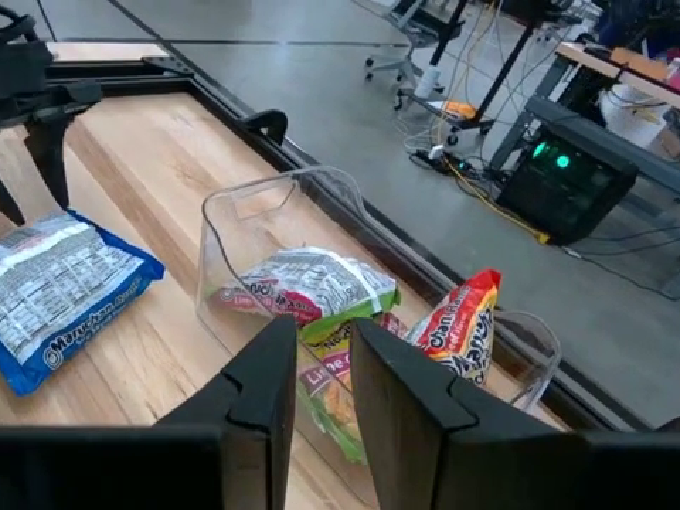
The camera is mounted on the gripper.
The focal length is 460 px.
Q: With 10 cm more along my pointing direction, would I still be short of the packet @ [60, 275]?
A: yes
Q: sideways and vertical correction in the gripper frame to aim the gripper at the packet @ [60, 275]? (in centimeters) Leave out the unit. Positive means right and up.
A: (-16.9, -7.1)
